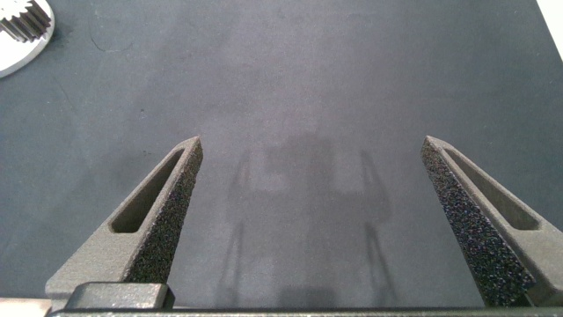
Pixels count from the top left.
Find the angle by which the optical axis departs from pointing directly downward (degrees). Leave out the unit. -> 24
